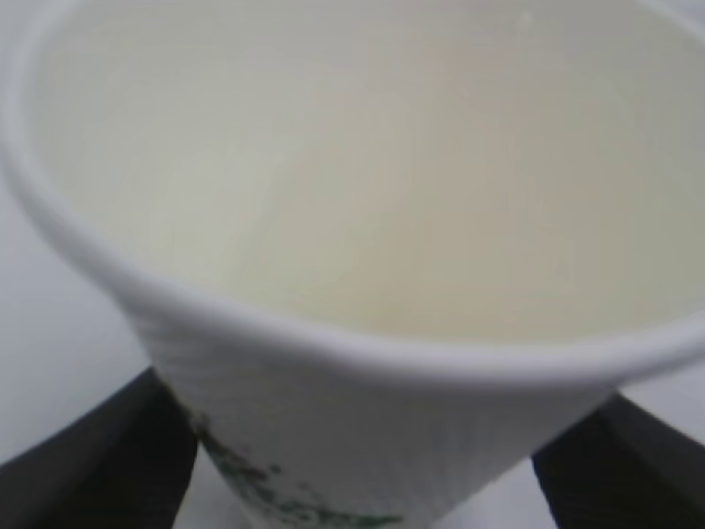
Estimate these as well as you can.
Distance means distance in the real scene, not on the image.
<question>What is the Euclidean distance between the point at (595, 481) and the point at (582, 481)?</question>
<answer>I'd say 0.004 metres.</answer>
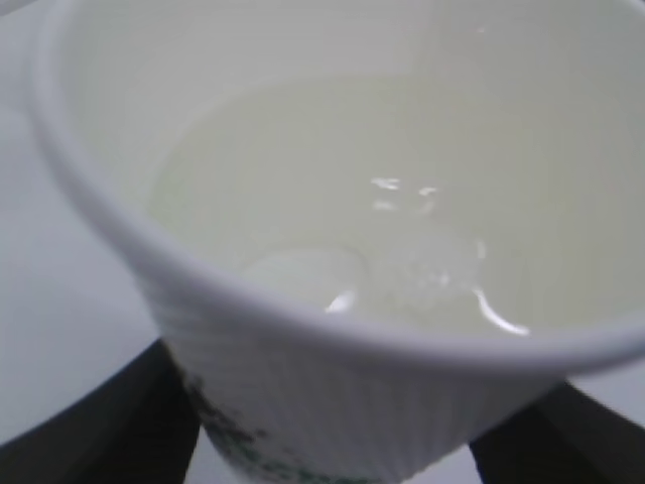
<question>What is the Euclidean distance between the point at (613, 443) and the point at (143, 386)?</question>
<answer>I'd say 0.071 metres.</answer>
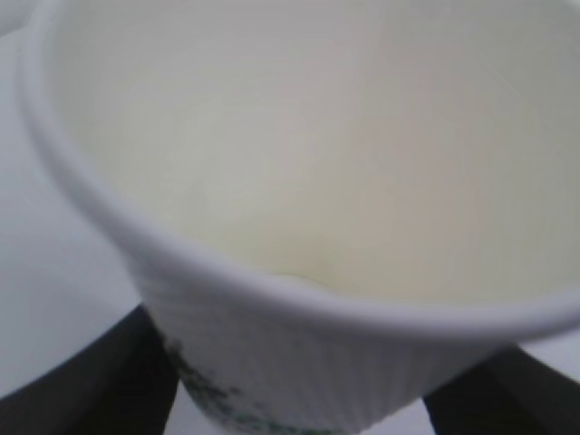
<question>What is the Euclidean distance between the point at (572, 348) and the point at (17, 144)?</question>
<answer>I'd say 0.369 metres.</answer>
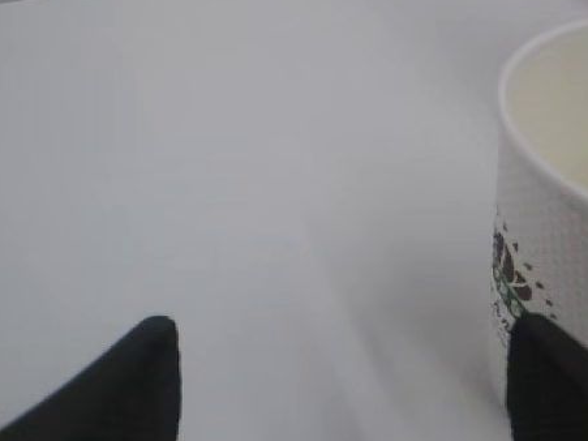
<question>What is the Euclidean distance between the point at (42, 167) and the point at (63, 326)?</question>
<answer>I'd say 0.095 metres.</answer>
